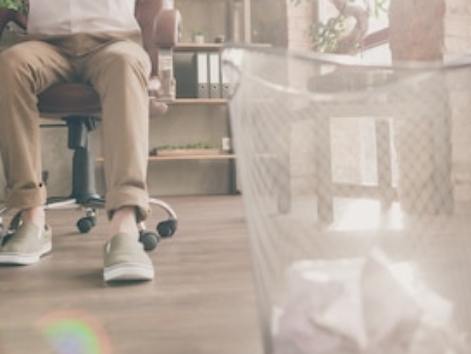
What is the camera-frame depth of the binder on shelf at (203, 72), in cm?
476.6
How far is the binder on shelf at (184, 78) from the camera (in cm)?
488.3
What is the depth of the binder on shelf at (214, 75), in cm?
478.5
